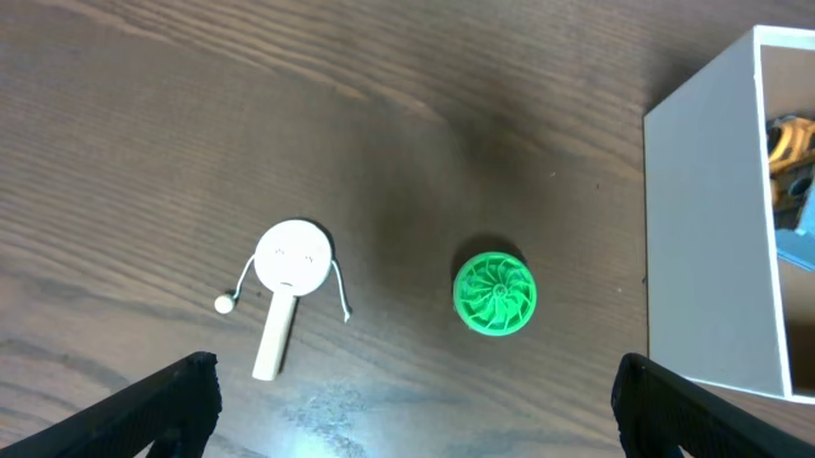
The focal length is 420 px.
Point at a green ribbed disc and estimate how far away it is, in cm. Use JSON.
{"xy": [493, 286], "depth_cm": 25.4}
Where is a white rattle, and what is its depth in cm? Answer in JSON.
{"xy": [293, 256], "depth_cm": 27.2}
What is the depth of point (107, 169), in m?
0.291
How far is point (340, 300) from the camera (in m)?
0.276
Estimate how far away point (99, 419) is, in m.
0.066
